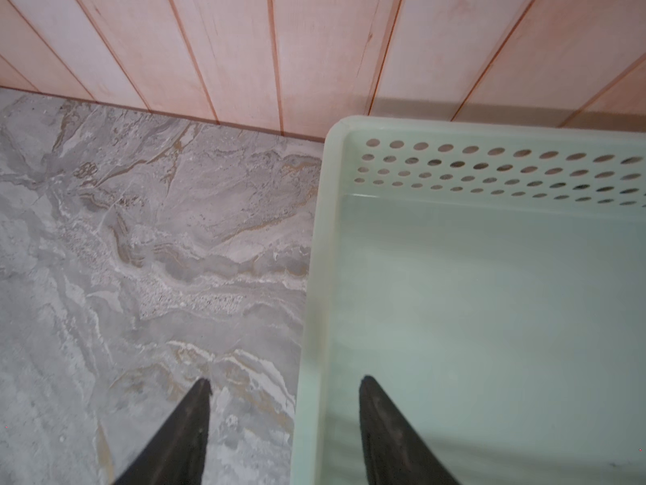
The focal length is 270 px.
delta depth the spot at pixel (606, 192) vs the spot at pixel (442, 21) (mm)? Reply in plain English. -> Just about 59mm.
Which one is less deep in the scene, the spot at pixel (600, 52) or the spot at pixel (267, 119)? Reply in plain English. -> I'd say the spot at pixel (600, 52).
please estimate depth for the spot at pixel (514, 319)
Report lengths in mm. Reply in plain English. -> It's roughly 225mm from the lens.
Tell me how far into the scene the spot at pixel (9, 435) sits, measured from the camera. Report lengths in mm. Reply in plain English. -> Around 182mm.
